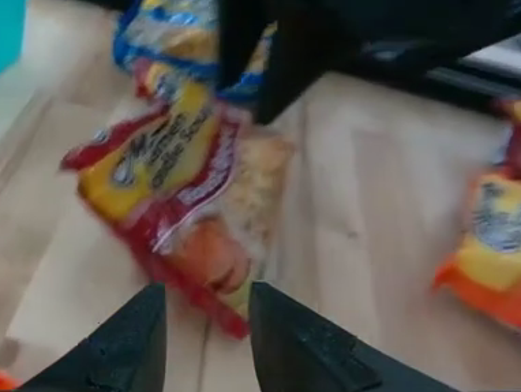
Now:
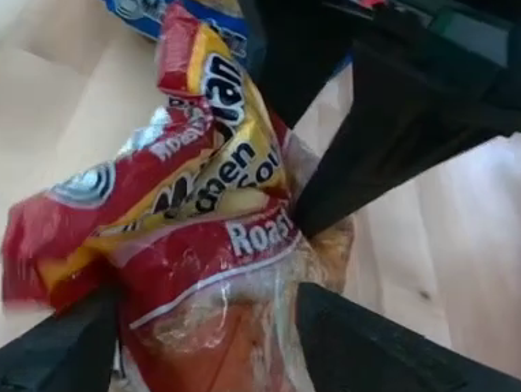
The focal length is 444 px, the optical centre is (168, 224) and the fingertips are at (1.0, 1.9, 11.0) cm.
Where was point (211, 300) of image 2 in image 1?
[189, 224]
